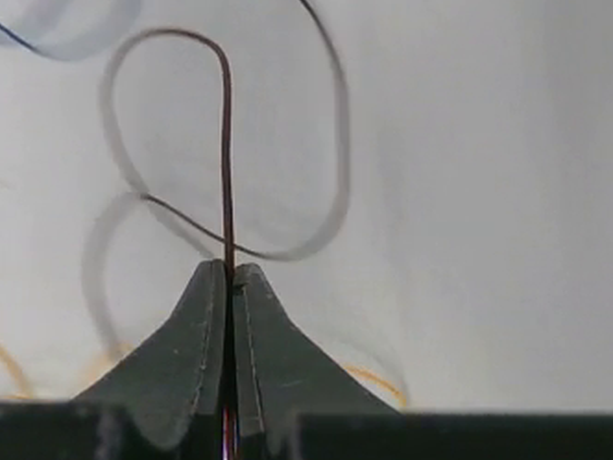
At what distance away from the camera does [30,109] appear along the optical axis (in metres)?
0.343

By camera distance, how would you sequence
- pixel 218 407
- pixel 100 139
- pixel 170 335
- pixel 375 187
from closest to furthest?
pixel 218 407 → pixel 170 335 → pixel 375 187 → pixel 100 139

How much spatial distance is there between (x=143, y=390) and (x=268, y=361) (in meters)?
0.018

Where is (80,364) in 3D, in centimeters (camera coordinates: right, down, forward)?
(-11.4, 6.8, 35.9)

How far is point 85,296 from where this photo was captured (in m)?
0.352

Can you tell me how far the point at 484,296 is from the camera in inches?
12.25

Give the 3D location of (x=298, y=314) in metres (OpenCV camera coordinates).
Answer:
(-0.004, 0.038, 0.330)

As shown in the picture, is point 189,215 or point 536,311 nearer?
point 536,311

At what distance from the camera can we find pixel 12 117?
0.346m

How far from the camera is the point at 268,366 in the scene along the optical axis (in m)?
0.090

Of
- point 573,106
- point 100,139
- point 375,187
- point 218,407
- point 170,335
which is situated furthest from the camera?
point 100,139

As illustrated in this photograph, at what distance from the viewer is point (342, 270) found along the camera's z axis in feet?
1.058

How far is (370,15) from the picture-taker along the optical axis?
30.3 centimetres

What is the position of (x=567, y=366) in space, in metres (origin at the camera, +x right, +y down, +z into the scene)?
(0.106, 0.056, 0.309)

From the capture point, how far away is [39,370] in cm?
36.4

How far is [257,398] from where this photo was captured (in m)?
0.081

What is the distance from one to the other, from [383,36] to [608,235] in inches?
4.74

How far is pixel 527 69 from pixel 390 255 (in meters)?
0.094

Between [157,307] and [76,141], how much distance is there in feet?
0.294

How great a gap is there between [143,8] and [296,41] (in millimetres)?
75

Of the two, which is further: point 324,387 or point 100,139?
point 100,139

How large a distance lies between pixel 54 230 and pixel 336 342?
0.489 feet
